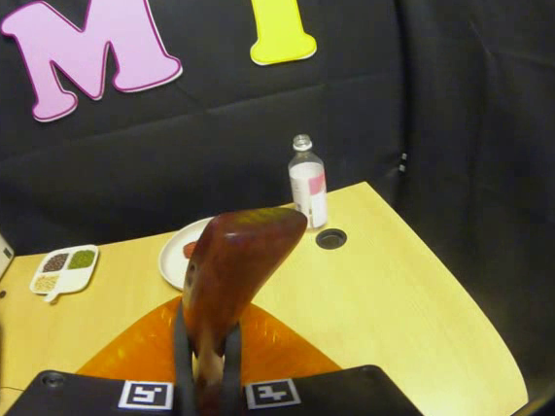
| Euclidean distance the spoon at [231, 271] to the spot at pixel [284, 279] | 43cm |
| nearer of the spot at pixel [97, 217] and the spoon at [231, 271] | the spoon at [231, 271] |
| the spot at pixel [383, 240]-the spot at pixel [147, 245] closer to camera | the spot at pixel [383, 240] |
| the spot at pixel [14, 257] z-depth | 60cm |
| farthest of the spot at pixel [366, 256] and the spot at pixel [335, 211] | the spot at pixel [335, 211] |
